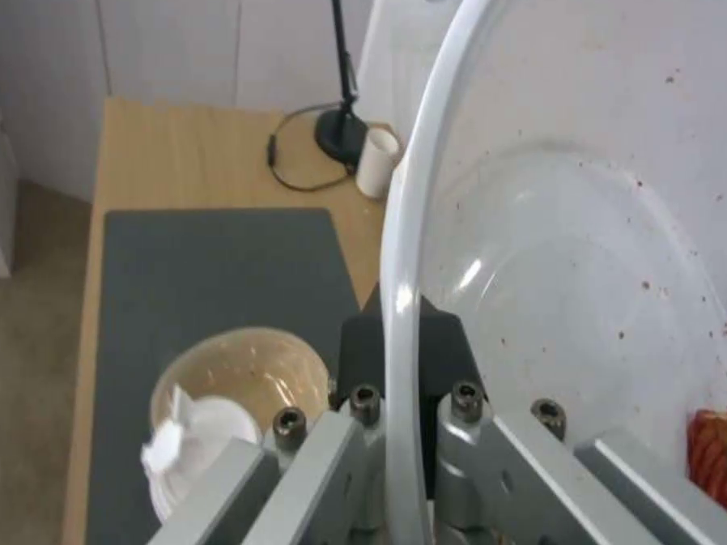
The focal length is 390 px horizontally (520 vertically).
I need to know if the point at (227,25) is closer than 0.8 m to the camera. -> Nope
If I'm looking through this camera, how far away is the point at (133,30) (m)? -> It's about 1.191 m away.
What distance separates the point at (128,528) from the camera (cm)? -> It's 43.4 cm away.
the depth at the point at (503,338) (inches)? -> Close to 6.9 in.
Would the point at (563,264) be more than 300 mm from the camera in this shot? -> Nope
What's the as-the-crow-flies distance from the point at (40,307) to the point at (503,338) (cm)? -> 156.5 cm or so.
